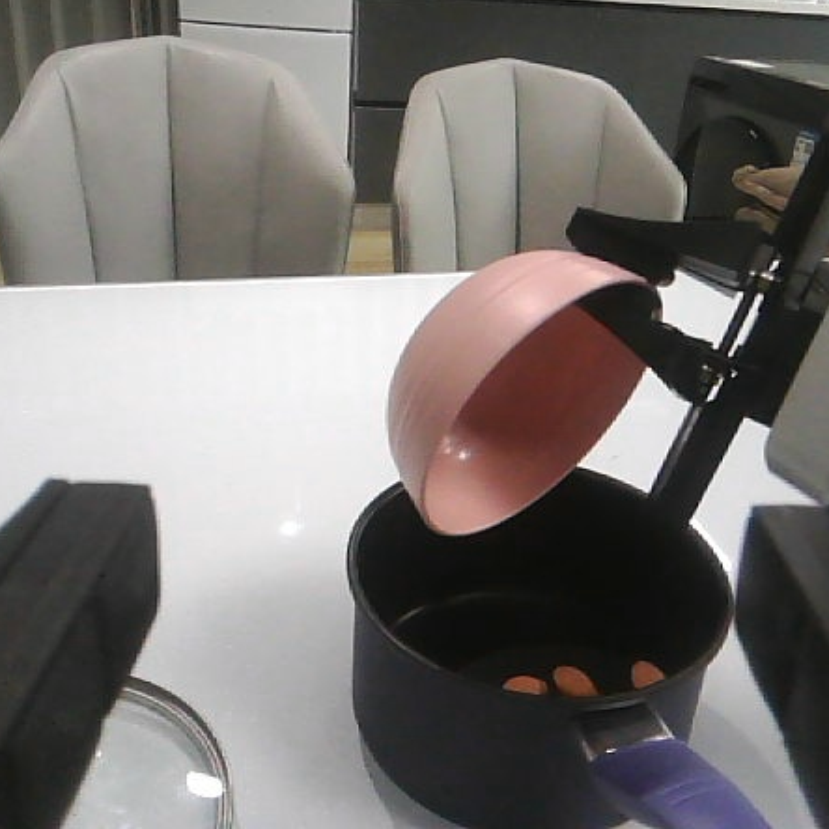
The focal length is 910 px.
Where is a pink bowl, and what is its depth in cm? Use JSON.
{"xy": [506, 385], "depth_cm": 42.2}
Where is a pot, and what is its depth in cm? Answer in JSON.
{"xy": [590, 587], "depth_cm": 47.8}
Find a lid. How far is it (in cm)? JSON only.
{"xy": [159, 768], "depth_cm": 39.8}
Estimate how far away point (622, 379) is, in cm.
41.2
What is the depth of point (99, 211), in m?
1.29
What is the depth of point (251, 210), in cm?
135.3
